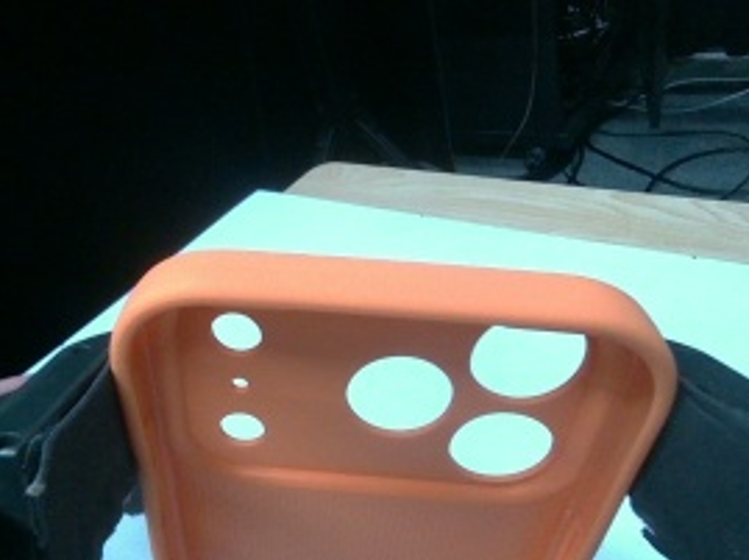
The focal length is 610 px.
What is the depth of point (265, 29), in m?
1.33
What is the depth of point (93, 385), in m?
0.08
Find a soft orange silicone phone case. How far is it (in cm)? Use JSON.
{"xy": [349, 553], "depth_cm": 10.2}
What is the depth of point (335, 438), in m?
0.09
